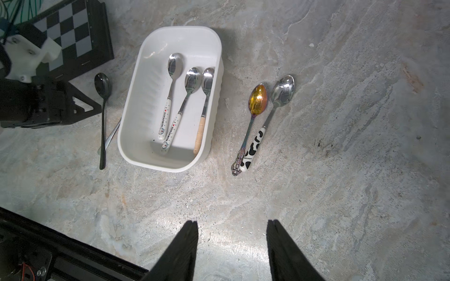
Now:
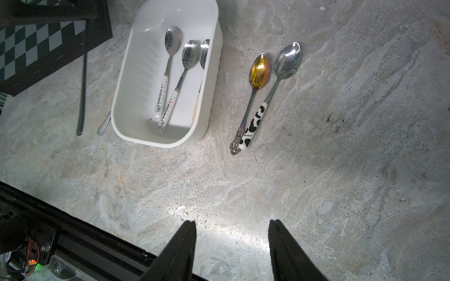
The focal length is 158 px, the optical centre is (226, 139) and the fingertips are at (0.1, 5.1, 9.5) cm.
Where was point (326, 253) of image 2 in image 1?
[320, 266]
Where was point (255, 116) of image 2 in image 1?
[254, 140]
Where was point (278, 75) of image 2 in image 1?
[274, 103]
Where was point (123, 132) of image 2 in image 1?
[127, 153]
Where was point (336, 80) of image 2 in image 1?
[325, 110]
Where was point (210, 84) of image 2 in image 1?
[213, 110]
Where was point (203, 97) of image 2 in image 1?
[209, 122]
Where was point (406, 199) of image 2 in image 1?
[386, 216]
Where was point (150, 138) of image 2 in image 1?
[154, 160]
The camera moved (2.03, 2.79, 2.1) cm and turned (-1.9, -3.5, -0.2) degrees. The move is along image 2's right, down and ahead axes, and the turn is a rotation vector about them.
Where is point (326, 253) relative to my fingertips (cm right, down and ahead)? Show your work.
Match in image 1: (320, 266)
Lens distortion: small, but non-square pixels can throw off triangulation
Depth by eye ~ 21.7 cm
Right of the camera ~ 13.7 cm
Down from the camera ~ 14.7 cm
Offset = (right, down, depth) - fingertips = (13.7, 14.7, 21.7) - (0.1, 5.1, 9.5) = (13.6, 9.6, 12.2) cm
Would the fingertips close on that exact spot? no
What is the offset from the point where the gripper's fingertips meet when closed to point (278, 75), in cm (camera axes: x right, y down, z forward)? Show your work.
Match in image 1: (274, 103)
Lens distortion: small, but non-square pixels can throw off triangulation
Depth by eye ~ 25.7 cm
Right of the camera ~ 8.4 cm
Down from the camera ~ -9.6 cm
Offset = (right, down, depth) - fingertips = (8.4, -9.6, 25.7) - (0.1, 5.1, 9.5) = (8.3, -14.7, 16.2) cm
Would the fingertips close on that exact spot? no
